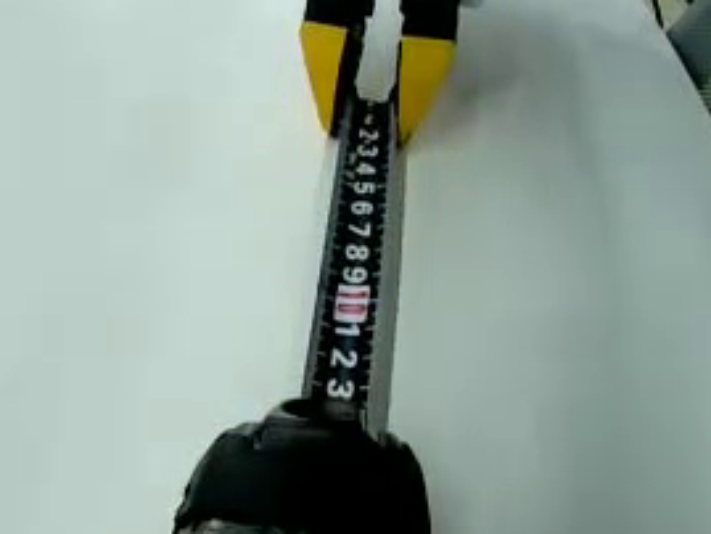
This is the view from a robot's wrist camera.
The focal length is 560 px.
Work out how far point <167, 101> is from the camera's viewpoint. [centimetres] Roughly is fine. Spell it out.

twenty-seven centimetres

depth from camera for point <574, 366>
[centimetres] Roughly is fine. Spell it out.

nineteen centimetres

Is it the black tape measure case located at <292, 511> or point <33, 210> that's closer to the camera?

the black tape measure case located at <292, 511>

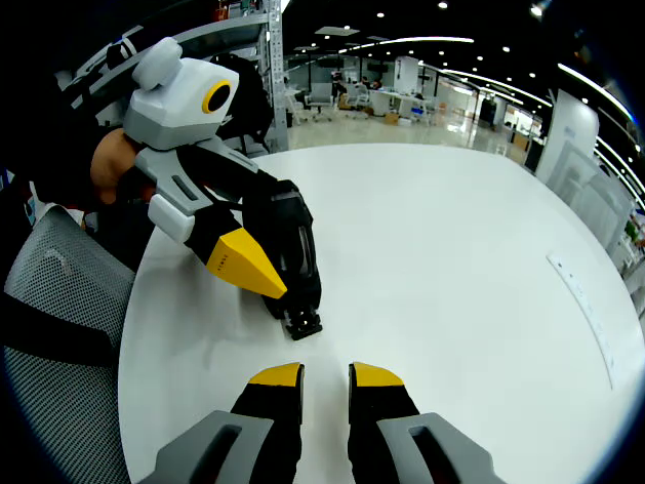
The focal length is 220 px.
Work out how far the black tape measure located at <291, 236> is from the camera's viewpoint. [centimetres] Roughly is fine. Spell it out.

thirteen centimetres

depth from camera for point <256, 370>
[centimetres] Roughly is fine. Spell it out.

thirteen centimetres

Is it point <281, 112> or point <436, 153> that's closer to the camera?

point <436, 153>

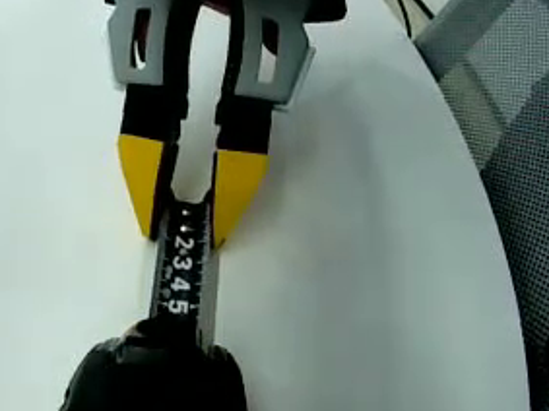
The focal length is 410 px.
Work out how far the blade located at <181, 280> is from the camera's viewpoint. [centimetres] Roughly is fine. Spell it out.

seventeen centimetres

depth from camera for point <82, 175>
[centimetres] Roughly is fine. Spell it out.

twenty-one centimetres

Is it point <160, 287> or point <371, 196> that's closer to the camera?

point <160, 287>

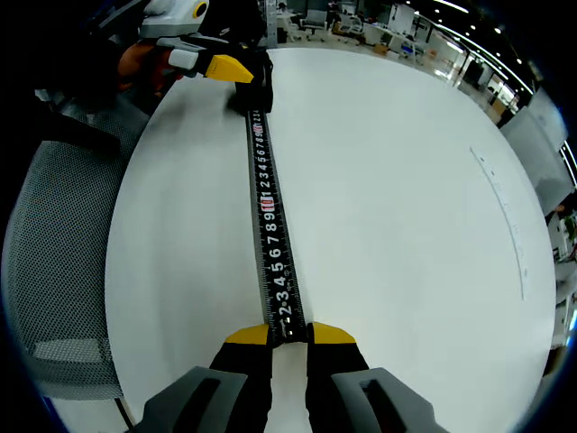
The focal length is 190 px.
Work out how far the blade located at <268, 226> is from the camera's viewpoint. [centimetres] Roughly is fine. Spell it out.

thirteen centimetres

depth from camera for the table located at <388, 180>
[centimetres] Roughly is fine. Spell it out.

seventeen centimetres

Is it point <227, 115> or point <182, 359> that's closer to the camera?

point <182, 359>

